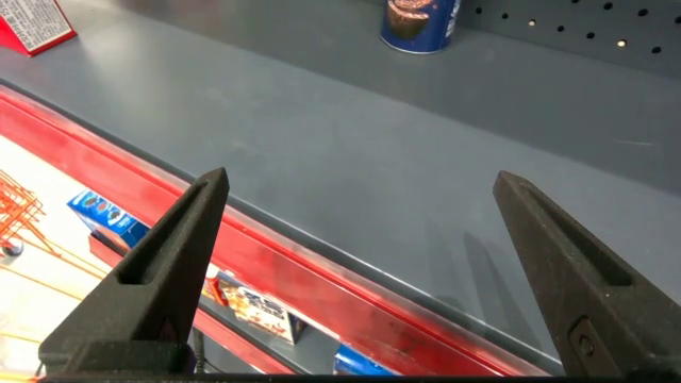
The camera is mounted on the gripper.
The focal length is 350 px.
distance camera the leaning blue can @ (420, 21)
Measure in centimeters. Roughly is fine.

30 cm or so.

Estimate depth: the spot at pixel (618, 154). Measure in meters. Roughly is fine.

The camera is 0.26 m from the spot at pixel (618, 154).

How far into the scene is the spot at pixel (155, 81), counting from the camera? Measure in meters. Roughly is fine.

Maybe 0.28 m.

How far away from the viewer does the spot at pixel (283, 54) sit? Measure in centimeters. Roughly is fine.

It's 31 cm away.

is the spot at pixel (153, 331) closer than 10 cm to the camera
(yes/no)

Yes.

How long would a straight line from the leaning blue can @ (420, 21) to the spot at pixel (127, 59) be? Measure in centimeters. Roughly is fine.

Around 26 cm.

